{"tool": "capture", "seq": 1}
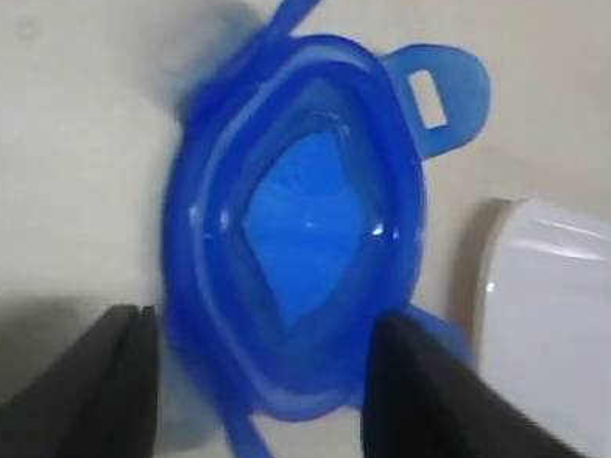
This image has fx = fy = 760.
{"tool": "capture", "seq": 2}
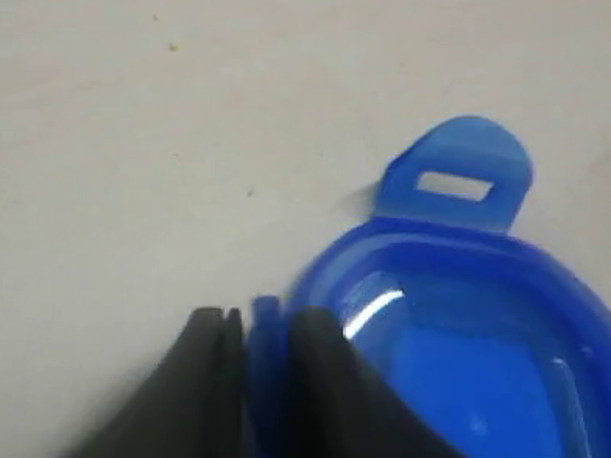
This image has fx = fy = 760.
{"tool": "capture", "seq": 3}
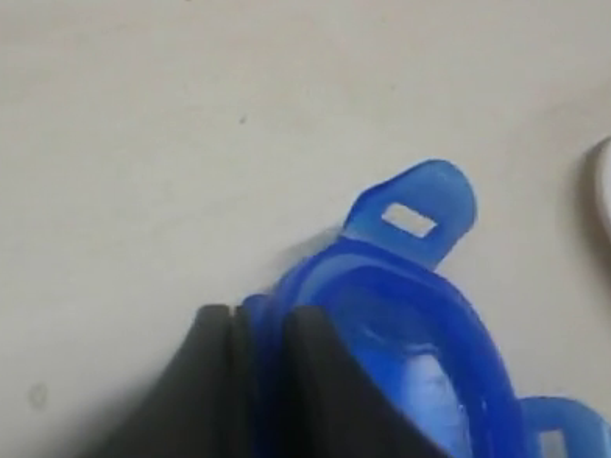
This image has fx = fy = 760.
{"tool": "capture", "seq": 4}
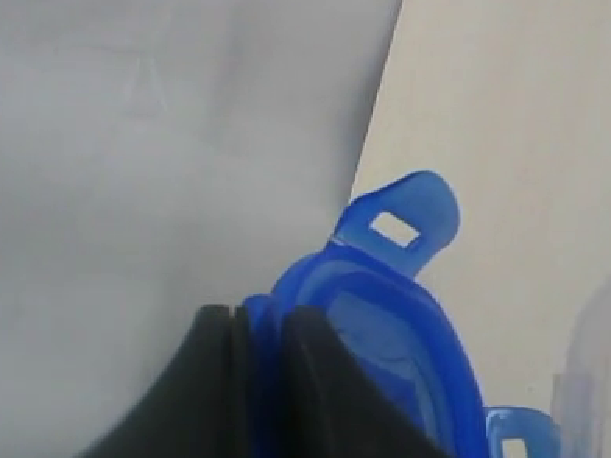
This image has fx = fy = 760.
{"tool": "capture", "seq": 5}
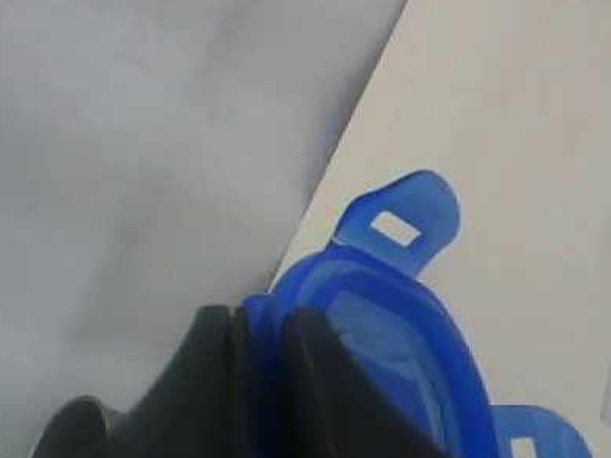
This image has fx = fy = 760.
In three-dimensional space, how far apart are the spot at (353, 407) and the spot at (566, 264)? Around 33.7 cm
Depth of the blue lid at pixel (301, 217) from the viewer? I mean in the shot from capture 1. Around 17.6 cm
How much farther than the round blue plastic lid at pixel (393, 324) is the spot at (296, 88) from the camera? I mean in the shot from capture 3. Around 3.9 cm
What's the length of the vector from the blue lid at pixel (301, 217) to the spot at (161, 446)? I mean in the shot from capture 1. Around 5.8 cm
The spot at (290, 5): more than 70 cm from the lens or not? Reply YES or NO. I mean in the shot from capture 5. NO
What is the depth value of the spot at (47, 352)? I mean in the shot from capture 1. Around 12.8 cm
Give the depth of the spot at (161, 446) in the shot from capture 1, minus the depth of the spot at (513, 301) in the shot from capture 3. -5.8 cm
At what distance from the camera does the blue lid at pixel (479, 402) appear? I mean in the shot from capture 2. Around 15.7 cm
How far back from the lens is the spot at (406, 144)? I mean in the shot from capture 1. Around 19.6 cm
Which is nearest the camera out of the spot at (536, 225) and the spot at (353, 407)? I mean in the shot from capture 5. The spot at (353, 407)
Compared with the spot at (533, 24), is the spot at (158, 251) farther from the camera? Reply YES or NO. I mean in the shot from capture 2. NO
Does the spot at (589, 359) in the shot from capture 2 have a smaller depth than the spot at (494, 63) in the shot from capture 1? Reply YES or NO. YES
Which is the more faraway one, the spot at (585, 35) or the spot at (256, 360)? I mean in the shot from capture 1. The spot at (585, 35)
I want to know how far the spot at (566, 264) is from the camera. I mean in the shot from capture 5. Around 39.9 cm
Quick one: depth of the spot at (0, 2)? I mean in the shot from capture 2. Around 15.1 cm
